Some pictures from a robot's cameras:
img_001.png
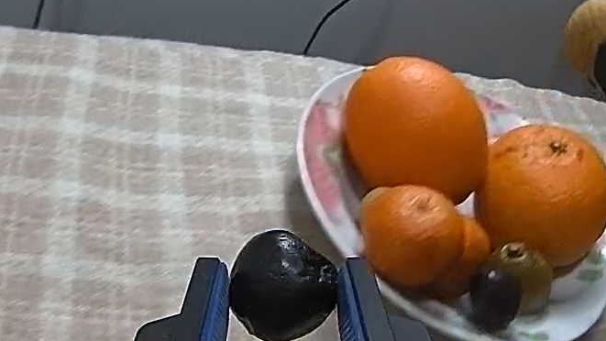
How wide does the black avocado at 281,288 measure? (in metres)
0.025 metres.
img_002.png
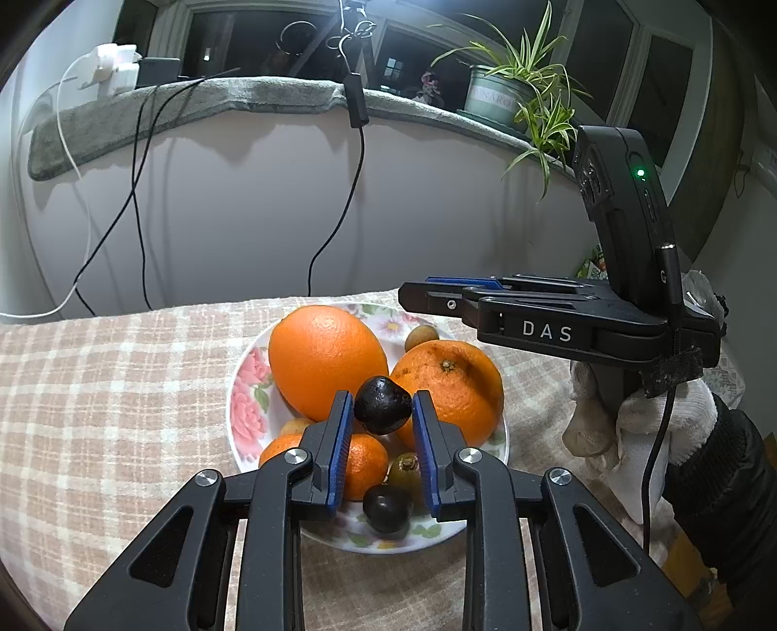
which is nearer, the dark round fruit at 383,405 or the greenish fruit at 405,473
The dark round fruit.
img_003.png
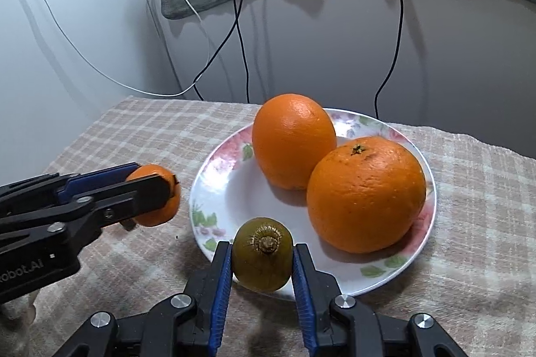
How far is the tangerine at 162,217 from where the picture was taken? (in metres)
0.145 metres.
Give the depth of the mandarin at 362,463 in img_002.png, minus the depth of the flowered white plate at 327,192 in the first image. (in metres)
-0.105 metres.
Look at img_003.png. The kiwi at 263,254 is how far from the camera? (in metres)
0.108 metres.
